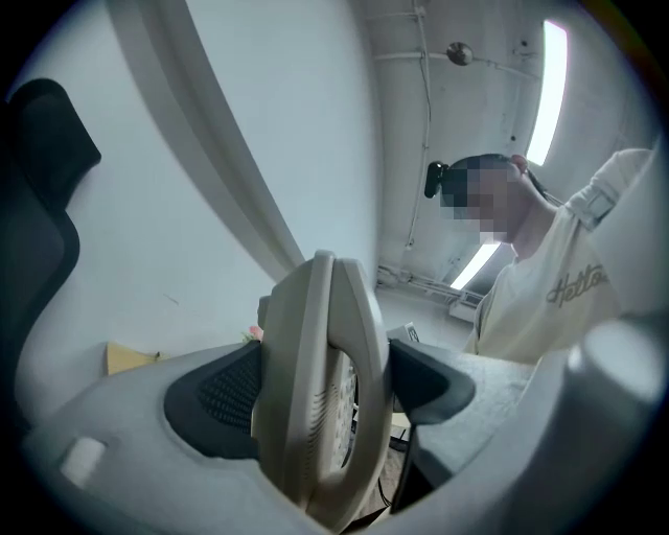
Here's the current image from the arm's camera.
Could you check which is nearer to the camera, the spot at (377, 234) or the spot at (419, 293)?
The spot at (377, 234)
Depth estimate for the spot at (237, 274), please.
676 millimetres
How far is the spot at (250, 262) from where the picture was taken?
723 millimetres
